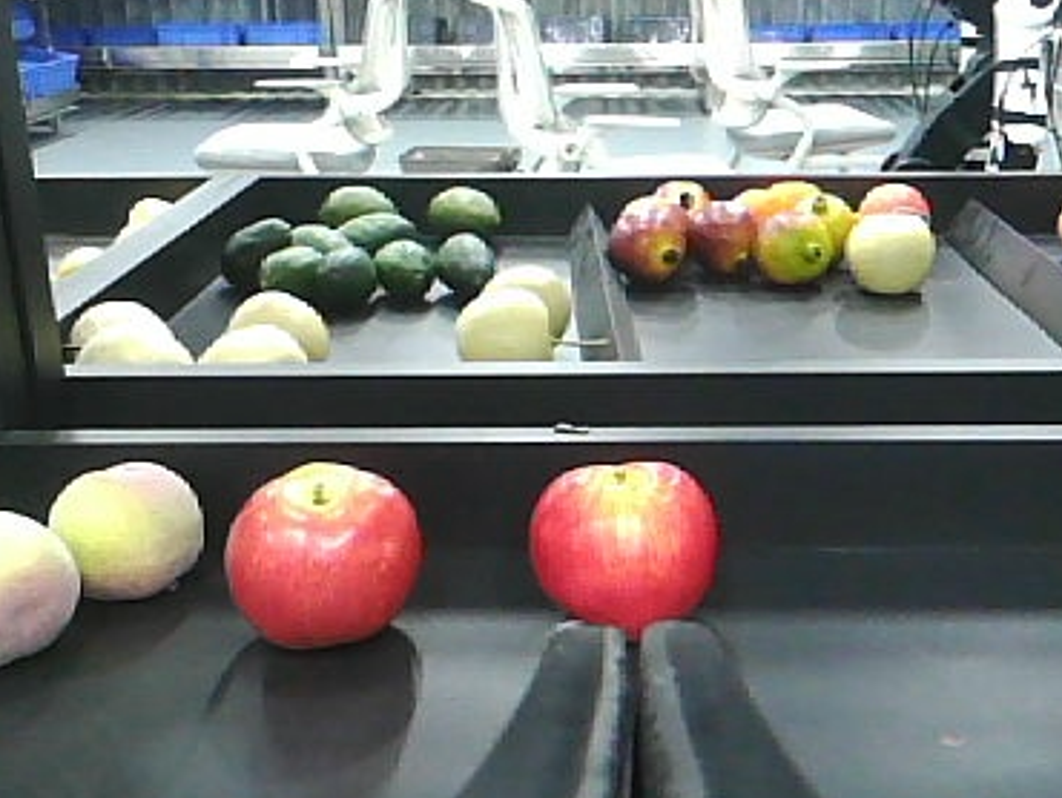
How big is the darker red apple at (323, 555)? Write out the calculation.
Actual size: about 9.7 cm
Edge pixels: (225, 555), (420, 555)
Size in the image = 420 - 225 = 195 px
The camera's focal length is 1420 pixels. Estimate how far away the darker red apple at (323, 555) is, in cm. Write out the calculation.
Distance from the camera = focal length * actual size / size in the image = 1420 * 9.7 / 195 = 70.6 cm
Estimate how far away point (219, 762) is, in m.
0.64
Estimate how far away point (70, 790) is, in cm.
62.2
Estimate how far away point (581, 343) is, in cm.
112.7
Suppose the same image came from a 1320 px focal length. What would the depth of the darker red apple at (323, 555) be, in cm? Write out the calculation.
Distance from the camera = focal length * actual size / size in the image = 1320 * 9.7 / 195 = 65.7 cm
